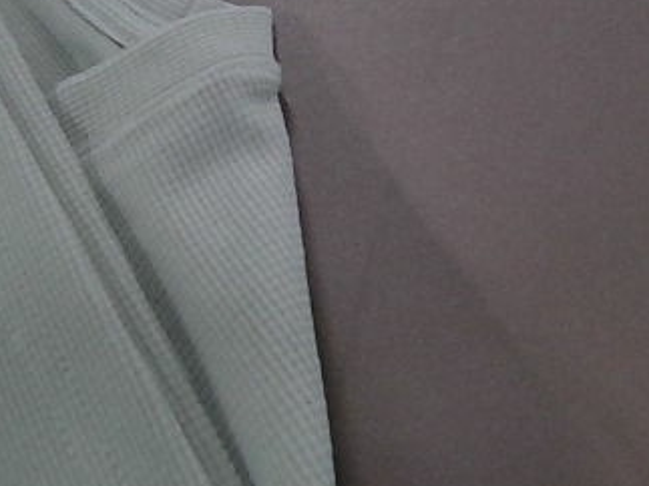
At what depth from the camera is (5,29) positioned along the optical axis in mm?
231

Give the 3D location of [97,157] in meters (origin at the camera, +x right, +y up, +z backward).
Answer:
(-0.055, 0.021, -0.222)

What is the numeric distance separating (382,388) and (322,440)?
25 mm

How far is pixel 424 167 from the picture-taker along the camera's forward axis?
0.217 m

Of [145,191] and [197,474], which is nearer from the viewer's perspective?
[197,474]

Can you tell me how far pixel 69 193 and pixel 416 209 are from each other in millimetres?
82

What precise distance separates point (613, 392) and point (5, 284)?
136 millimetres

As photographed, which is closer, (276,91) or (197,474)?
(197,474)

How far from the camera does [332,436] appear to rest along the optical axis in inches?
8.07

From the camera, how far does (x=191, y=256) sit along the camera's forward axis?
21.0 cm

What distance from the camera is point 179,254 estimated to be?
21.1 cm

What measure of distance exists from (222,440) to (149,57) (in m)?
0.095

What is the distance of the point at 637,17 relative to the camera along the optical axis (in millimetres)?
220

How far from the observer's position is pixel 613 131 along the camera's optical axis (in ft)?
0.704

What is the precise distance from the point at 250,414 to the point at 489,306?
0.058 m

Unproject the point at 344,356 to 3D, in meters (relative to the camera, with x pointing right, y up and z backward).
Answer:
(0.004, -0.025, -0.209)

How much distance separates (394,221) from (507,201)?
26mm

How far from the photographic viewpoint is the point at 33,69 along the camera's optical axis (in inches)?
9.13

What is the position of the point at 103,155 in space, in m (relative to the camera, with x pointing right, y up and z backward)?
(-0.054, 0.021, -0.222)

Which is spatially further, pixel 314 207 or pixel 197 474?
pixel 314 207

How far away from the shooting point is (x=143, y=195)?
0.712ft
